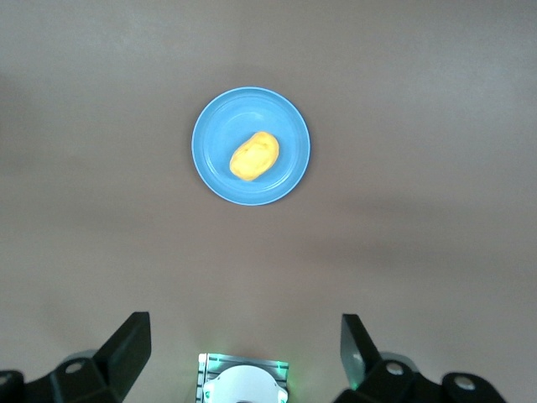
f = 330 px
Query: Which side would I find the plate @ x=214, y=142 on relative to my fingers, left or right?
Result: I'd say left.
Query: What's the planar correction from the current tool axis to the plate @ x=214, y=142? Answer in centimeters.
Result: You'd move 8.2 cm left and 11.7 cm up.
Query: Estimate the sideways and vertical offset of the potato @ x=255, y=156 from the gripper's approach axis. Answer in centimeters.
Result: You'd move 1.0 cm left and 9.2 cm up.
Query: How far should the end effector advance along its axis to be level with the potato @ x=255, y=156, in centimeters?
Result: Close to 37.0 cm.
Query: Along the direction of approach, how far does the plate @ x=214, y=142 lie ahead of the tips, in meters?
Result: Close to 0.414 m.
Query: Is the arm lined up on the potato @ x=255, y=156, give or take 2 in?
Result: no
